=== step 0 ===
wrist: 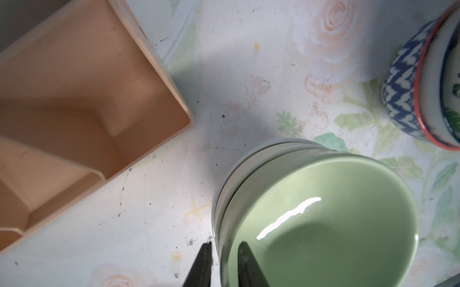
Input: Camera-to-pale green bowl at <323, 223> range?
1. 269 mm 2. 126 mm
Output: 2. 126 mm
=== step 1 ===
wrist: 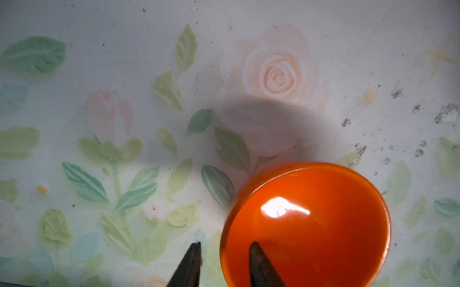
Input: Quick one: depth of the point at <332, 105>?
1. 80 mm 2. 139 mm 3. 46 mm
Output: 2. 139 mm
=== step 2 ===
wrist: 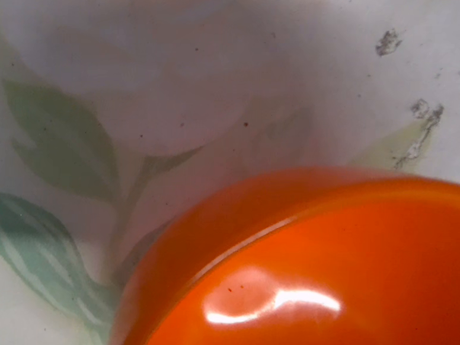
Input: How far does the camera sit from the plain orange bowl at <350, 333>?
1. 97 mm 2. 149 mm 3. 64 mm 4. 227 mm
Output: 2. 149 mm
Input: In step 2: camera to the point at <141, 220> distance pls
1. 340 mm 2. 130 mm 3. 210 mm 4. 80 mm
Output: 2. 130 mm
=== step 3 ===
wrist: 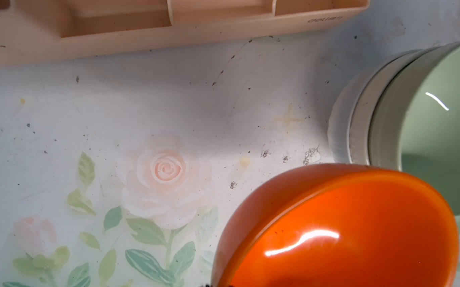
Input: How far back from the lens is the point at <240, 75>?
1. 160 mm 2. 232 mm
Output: 2. 232 mm
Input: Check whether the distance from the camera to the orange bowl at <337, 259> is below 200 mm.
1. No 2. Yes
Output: 2. Yes
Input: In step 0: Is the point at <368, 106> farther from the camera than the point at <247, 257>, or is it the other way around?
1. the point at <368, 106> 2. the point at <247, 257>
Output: 1. the point at <368, 106>
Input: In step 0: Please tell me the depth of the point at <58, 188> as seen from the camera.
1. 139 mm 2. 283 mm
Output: 1. 139 mm
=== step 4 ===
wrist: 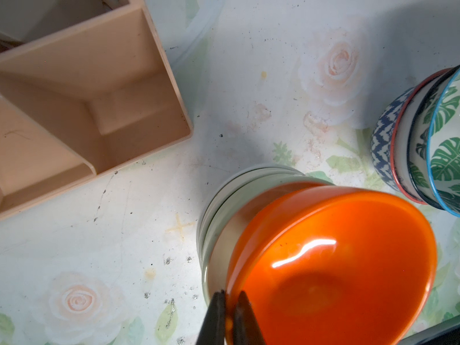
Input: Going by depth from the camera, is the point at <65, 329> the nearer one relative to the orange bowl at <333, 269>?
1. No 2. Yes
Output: 1. No
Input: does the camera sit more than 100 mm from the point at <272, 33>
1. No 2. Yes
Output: 2. Yes
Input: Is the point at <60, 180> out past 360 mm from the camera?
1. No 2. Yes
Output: 1. No
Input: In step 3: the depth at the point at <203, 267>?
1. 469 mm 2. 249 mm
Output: 2. 249 mm
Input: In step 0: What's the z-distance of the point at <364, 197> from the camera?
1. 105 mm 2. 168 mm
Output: 1. 105 mm
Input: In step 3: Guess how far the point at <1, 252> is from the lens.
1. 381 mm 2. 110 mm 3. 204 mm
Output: 3. 204 mm
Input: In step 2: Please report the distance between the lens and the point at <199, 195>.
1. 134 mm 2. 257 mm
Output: 1. 134 mm
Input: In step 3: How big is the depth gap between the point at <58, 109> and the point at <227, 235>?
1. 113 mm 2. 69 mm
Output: 1. 113 mm
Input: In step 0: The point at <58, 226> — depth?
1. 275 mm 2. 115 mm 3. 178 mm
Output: 3. 178 mm
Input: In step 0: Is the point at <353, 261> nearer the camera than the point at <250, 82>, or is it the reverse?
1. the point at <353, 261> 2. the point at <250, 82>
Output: 1. the point at <353, 261>
